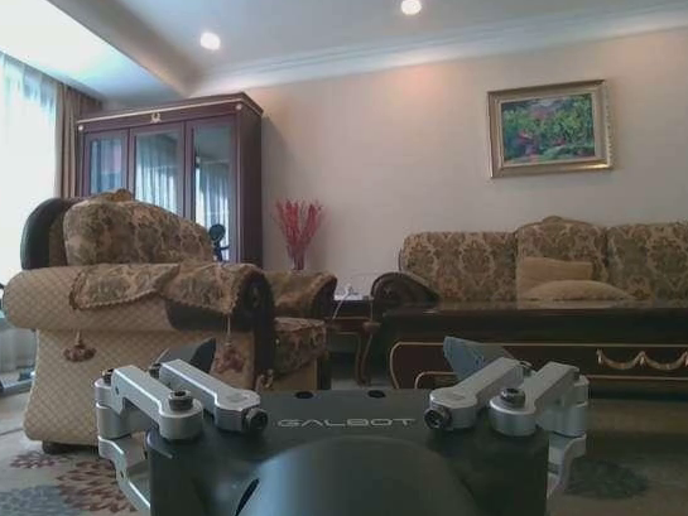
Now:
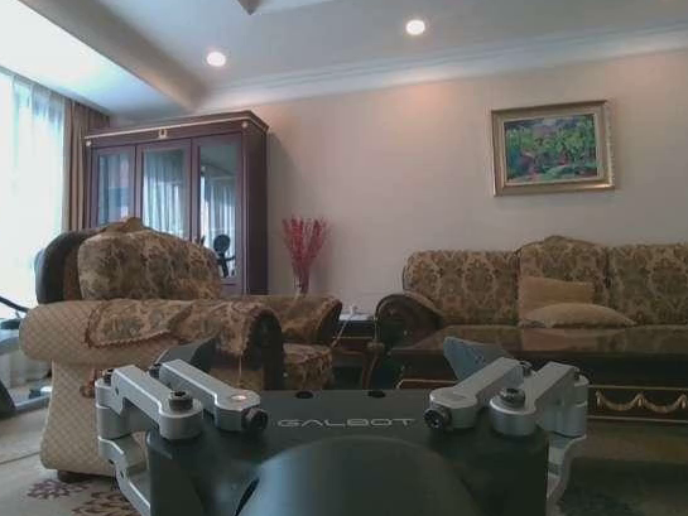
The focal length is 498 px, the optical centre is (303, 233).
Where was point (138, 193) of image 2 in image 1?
[131, 178]
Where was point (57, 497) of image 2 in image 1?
[41, 467]
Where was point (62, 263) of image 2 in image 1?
[48, 229]
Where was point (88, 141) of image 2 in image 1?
[81, 126]
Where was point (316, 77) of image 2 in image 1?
[311, 60]
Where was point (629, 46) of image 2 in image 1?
[627, 25]
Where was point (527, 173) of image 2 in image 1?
[524, 154]
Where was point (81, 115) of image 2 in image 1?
[73, 100]
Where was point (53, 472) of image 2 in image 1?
[38, 444]
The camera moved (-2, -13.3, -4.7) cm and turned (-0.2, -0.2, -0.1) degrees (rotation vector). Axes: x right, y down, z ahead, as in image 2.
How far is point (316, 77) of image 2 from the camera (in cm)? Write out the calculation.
Same point in image 1: (311, 60)
Lens distortion: small
With the camera's turn undone = (311, 60) rotated by (0.2, 0.2, 0.1) degrees = (313, 58)
Shift in y = 58 − 77 = -19 px
Pixels from centre = 58 − 233 = -175 px
Depth = (focal length × move down − pixels from centre × move ahead) ÷ shift = (498 × (-13.3) − (-175) × (-4.7)) ÷ (-19) = (-6623.4 − 822.5) ÷ (-19) = -7445.9 ÷ (-19) = 391.9 cm
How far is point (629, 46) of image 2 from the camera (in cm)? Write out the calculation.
Same point in image 1: (627, 25)
Lens distortion: small
With the camera's turn undone = (627, 25) rotated by (0.2, 0.2, 0.1) degrees = (630, 23)
Shift in y = 23 − 46 = -23 px
Pixels from centre = 23 − 233 = -210 px
Depth = (focal length × move down − pixels from centre × move ahead) ÷ shift = (498 × (-13.3) − (-210) × (-4.7)) ÷ (-23) = (-6623.4 − 987) ÷ (-23) = -7610.4 ÷ (-23) = 330.9 cm
